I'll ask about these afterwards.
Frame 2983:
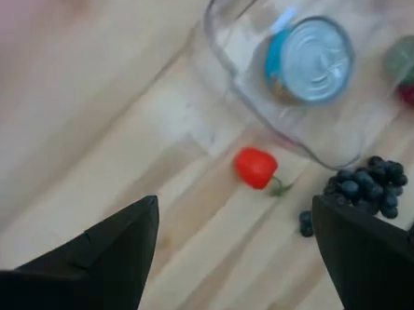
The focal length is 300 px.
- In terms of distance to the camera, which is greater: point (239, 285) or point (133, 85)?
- Point (239, 285).
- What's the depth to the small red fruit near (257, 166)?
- 302 millimeters.
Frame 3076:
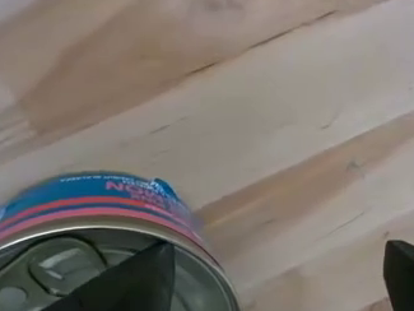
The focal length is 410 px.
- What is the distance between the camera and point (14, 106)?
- 129 millimeters.
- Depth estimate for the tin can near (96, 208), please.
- 111 millimeters.
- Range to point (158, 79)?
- 133 millimeters.
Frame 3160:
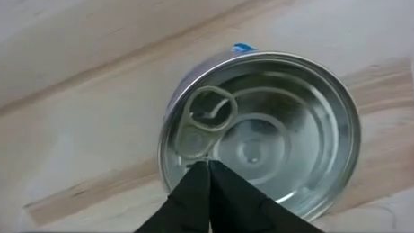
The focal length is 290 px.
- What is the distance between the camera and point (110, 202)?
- 172 millimeters.
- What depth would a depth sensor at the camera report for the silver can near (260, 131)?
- 135 millimeters.
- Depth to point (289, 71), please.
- 120 millimeters.
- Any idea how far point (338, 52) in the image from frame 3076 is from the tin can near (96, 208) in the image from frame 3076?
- 93 millimeters.
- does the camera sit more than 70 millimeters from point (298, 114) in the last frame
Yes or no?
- Yes.
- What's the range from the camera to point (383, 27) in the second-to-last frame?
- 140 millimeters.
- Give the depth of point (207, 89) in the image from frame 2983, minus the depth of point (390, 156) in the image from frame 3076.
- 146 millimeters.
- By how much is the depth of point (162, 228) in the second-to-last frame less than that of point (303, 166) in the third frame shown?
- 24 millimeters.
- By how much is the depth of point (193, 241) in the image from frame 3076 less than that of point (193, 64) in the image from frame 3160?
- 32 millimeters.
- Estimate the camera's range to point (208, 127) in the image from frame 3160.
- 126 millimeters.
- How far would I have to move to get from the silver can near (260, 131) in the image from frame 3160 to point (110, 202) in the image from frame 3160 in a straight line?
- 102 millimeters.
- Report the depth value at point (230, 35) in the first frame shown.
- 307 millimeters.
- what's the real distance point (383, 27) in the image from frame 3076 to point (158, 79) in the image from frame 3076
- 79 millimeters.
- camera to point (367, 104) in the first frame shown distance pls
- 366 millimeters.
